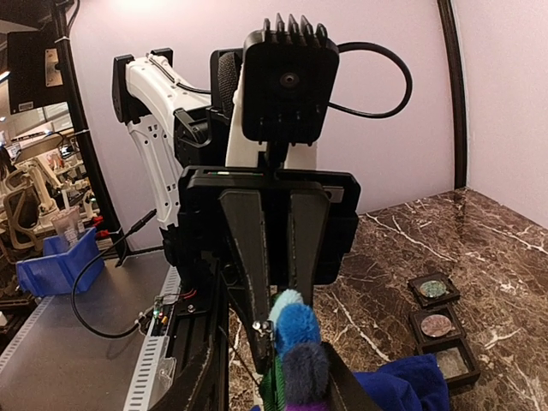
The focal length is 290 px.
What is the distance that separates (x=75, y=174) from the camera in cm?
338.5

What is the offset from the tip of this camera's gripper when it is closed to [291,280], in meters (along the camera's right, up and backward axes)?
(0.009, 0.023, -0.019)

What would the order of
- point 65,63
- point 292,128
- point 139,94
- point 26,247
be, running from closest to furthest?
1. point 292,128
2. point 139,94
3. point 65,63
4. point 26,247

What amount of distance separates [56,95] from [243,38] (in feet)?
1.917

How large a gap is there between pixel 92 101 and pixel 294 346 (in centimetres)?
75.7

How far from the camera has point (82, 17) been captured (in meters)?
0.529

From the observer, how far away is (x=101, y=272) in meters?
0.682

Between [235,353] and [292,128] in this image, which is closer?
[292,128]

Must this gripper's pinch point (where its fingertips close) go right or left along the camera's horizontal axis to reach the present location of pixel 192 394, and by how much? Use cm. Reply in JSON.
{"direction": "left", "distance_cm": 1.9}

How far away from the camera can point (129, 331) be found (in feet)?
1.478

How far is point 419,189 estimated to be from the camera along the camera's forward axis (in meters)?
0.747

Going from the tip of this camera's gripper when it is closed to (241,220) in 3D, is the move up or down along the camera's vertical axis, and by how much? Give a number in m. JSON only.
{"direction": "up", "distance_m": 0.046}

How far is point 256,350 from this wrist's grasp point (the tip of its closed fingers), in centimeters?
0.4

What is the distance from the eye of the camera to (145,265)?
68.5cm

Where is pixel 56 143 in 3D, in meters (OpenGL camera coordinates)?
(-0.705, 0.210, -0.799)

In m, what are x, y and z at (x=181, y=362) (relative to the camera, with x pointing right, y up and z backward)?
(-0.127, -0.234, -0.383)

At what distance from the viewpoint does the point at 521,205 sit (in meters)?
0.526

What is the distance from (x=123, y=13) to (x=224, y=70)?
0.575 meters

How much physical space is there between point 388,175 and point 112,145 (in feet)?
2.338

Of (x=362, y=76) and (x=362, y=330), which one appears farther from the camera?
(x=362, y=76)

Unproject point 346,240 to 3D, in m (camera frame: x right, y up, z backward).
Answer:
(0.047, -0.020, -0.166)

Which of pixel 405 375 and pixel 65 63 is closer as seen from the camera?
pixel 405 375

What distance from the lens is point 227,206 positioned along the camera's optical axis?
132 mm

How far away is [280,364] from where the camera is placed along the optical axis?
7.9cm

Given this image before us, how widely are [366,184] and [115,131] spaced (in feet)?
2.141

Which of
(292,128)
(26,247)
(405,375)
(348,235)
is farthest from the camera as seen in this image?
(26,247)

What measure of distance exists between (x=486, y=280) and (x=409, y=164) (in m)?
0.406
